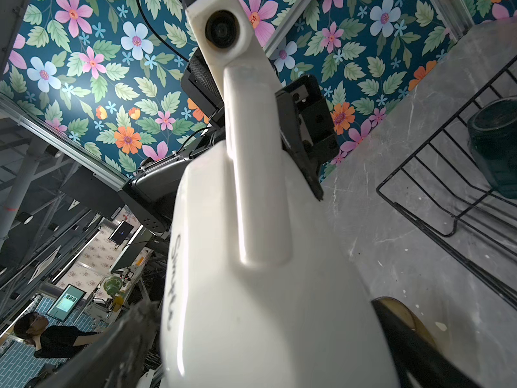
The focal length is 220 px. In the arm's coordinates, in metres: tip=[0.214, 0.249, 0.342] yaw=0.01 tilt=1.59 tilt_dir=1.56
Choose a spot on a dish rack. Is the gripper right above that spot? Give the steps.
Dish rack: pixel (504, 228)
Going straight down, the gripper lands at: (254, 311)
Offset right in the picture ~ 0.173 m
Offset up in the picture ~ 0.182 m
Picture right, in the arm's axes = (cos(yaw), sin(yaw)) = (cos(0.01), sin(0.01)) = (1.000, 0.010)
Picture up, in the arm's axes = (-sin(yaw), cos(yaw)) = (-0.010, 1.000)
Move = offset right * picture right + offset up * picture up = 0.173 * (1.000, 0.010) + 0.182 * (-0.010, 1.000) = (0.171, 0.184) m
Goal = tip + move = (0.214, 0.249) + (0.171, 0.184) = (0.385, 0.433) m
Distance to move = sqrt(0.171**2 + 0.184**2) = 0.251 m
Lined up (within 0.02 m)? 0.251 >= 0.02, so no
